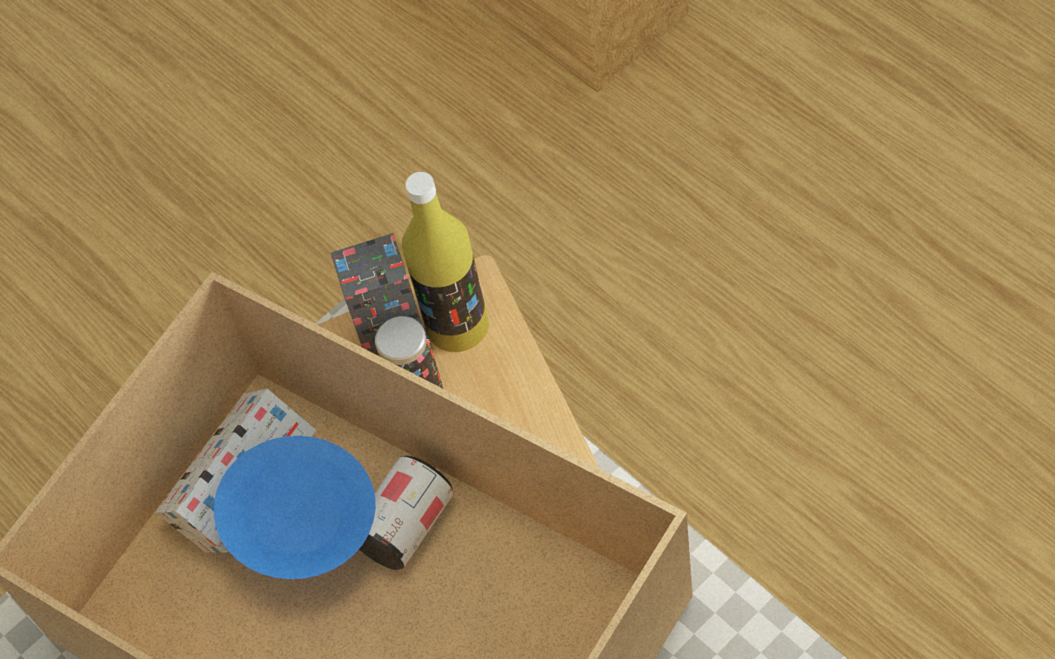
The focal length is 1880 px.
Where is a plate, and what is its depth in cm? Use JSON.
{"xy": [294, 507], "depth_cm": 208.6}
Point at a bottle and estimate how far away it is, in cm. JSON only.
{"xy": [443, 271], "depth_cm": 209.3}
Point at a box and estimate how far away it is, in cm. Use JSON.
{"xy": [374, 286], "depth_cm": 208.8}
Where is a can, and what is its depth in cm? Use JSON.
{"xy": [405, 511], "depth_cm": 206.9}
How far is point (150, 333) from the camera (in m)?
3.180
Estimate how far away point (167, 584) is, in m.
2.132
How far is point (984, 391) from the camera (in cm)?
296.4
